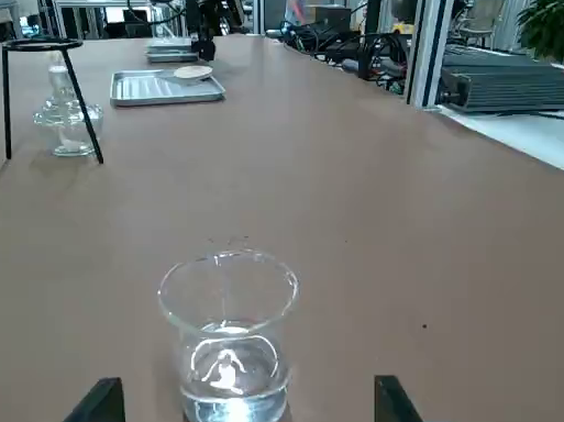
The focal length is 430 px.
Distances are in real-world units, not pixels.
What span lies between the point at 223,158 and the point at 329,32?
3.450ft

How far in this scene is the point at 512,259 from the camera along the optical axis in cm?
32.9

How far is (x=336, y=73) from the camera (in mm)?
1018

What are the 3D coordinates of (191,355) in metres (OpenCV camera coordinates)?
(-0.044, 0.071, 0.205)

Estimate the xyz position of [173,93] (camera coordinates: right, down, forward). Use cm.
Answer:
(-19.7, -21.1, 77.6)

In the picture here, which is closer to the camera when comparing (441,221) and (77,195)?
(441,221)

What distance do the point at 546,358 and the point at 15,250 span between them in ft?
1.228

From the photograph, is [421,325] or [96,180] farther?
[96,180]

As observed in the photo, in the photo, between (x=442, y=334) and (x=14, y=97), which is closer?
(x=442, y=334)

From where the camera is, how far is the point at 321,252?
333mm

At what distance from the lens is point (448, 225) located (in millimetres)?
375

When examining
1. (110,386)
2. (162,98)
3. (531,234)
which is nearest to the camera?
(110,386)

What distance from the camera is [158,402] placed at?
0.678 ft

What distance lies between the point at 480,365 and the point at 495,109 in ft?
2.058

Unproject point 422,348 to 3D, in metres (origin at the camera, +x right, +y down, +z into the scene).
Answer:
(0.082, 0.080, 0.244)

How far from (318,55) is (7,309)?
46.26 inches

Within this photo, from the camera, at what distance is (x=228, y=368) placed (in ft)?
0.643

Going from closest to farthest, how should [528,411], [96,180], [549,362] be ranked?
[528,411], [549,362], [96,180]

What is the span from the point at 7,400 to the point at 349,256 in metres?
0.234

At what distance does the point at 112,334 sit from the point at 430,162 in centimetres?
40.7

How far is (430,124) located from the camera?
65.0 cm

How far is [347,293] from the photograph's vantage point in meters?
0.288

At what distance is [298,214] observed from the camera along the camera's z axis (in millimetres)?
388
